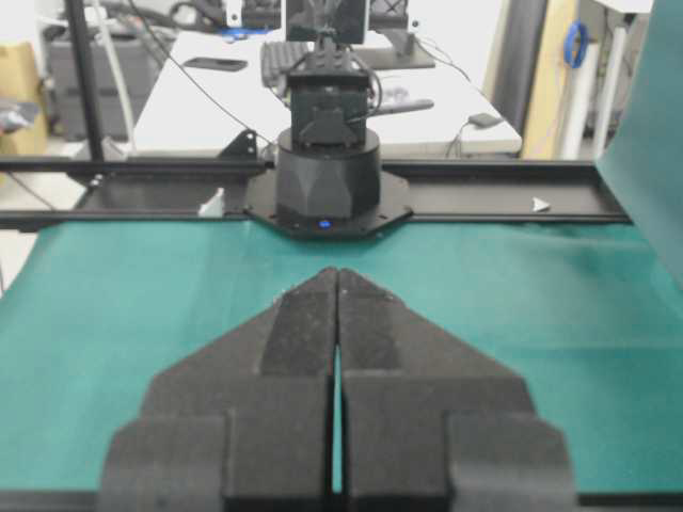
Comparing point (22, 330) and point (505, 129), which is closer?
point (22, 330)

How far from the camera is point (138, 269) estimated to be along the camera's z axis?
71.0 centimetres

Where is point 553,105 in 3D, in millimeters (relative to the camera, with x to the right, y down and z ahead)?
(694, -519, 2228)

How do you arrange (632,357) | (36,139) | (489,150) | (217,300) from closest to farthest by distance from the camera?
(632,357), (217,300), (489,150), (36,139)

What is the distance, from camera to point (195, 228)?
0.787m

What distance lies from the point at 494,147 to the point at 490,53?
4.521 ft

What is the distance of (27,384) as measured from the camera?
557mm

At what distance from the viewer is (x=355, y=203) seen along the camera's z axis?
30.74 inches

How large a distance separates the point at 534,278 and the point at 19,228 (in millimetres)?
575

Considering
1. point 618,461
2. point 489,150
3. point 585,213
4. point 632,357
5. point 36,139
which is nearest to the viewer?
point 618,461

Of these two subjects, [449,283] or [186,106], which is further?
[186,106]

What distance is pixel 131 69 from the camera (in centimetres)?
302.3

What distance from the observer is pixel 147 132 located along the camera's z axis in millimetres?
1071

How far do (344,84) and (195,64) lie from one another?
72.6cm

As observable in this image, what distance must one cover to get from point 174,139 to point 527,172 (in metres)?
0.521

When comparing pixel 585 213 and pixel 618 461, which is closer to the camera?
pixel 618 461

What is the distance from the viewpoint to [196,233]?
0.779m

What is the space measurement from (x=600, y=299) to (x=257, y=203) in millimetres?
392

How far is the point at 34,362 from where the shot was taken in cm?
58.0

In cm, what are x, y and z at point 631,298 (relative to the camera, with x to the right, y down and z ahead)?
(29.0, 3.1, 68.5)

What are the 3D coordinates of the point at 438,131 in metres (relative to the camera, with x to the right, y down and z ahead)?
(0.158, -0.212, 1.089)

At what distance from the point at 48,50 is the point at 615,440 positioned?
324.3cm

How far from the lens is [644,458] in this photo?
1.657 feet
